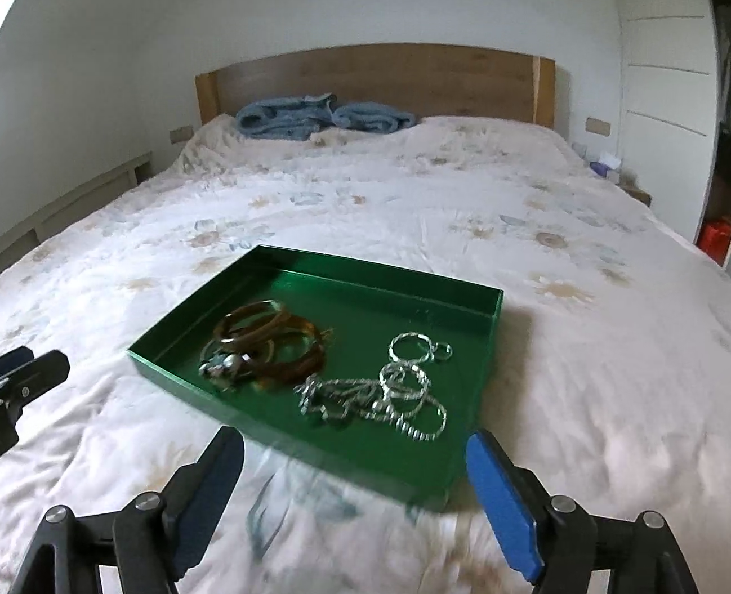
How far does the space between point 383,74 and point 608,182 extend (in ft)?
3.714

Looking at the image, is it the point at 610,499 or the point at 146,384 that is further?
the point at 146,384

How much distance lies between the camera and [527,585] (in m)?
0.127

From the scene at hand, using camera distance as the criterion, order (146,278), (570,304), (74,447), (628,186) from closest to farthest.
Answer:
(74,447)
(570,304)
(146,278)
(628,186)

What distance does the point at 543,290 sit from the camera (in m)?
0.368

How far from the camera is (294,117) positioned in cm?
130.3

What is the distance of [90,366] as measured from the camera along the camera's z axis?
29.5cm

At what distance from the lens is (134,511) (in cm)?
5.6

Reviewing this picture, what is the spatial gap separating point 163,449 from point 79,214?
5.745 feet

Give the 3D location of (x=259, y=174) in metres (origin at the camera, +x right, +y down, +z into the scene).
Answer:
(-0.315, -0.376, 0.974)

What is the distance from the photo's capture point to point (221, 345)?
29.0 cm

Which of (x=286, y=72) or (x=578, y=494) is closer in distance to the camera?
(x=578, y=494)

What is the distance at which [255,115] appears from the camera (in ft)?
4.199

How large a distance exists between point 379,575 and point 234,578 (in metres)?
0.086

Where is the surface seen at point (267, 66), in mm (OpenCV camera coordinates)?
(-487, -1214, 1460)

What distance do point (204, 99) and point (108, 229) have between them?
4.020ft

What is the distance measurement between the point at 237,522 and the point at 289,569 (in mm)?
47

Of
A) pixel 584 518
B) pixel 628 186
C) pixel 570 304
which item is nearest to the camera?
pixel 584 518

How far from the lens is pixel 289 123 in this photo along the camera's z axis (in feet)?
4.287

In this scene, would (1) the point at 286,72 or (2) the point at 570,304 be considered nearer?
(2) the point at 570,304

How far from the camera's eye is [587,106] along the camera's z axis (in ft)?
4.687

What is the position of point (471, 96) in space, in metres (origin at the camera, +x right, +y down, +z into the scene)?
(0.515, -0.997, 1.450)

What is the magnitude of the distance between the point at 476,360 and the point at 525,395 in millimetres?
58
